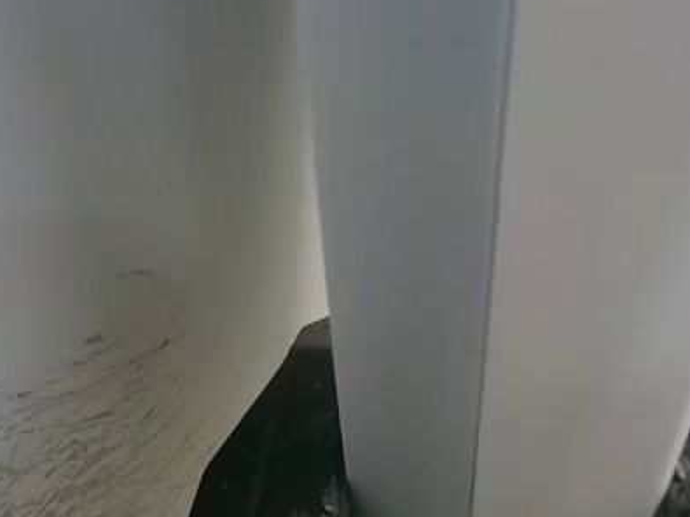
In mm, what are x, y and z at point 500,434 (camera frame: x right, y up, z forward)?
(12, -14, 54)

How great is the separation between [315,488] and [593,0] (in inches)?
1.75

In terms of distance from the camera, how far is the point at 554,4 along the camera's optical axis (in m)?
0.048

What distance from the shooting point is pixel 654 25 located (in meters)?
0.048

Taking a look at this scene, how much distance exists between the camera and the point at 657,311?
0.166 ft

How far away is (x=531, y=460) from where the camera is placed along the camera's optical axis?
0.055m

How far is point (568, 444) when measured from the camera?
5.5 centimetres

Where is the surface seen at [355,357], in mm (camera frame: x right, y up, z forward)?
(1, -8, 59)

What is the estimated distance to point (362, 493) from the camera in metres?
0.063

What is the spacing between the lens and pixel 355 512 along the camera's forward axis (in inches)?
2.51

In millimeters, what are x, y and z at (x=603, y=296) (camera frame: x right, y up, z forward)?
(19, -3, 50)

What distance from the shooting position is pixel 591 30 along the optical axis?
0.048 metres

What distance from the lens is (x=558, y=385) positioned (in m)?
0.052
